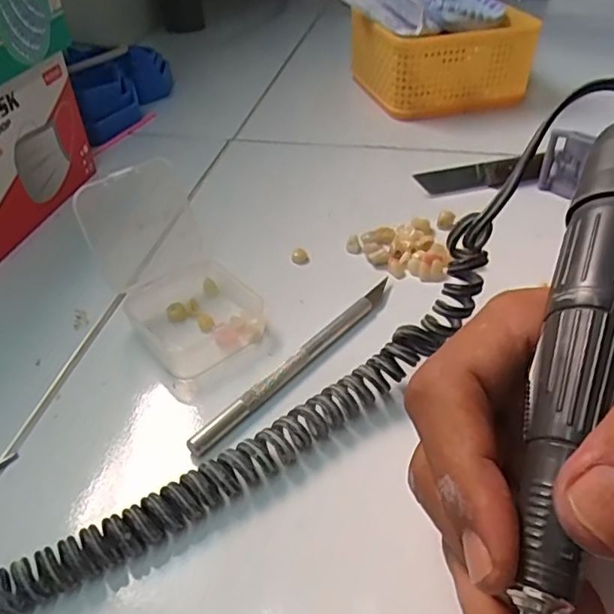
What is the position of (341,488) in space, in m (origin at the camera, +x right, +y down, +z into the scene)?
(0.013, 0.070, 0.218)

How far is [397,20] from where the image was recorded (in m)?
0.487

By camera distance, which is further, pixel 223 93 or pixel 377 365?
pixel 223 93

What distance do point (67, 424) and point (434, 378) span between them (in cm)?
17.0

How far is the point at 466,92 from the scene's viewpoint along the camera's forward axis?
1.535 ft

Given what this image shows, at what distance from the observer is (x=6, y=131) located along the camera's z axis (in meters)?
0.319

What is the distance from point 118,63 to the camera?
46.6 centimetres

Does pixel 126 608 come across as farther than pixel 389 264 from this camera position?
No

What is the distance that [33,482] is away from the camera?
22.7 cm

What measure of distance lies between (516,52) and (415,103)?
0.291ft

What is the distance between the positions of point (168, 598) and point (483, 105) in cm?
44.3

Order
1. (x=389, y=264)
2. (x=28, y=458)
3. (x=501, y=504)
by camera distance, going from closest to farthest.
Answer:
1. (x=501, y=504)
2. (x=28, y=458)
3. (x=389, y=264)

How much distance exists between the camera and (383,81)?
0.466 m

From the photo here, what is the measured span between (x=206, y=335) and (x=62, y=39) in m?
0.223

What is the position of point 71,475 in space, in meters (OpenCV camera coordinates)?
(-0.096, 0.069, 0.230)

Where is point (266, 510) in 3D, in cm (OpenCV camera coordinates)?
(-1.5, 7.6, 21.2)

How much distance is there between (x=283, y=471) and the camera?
0.729ft

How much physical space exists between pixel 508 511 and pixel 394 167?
0.360 meters

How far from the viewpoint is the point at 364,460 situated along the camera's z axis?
0.226 meters

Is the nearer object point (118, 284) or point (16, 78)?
point (118, 284)

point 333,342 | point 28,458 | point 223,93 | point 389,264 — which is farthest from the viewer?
point 223,93

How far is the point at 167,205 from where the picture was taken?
28.4 cm
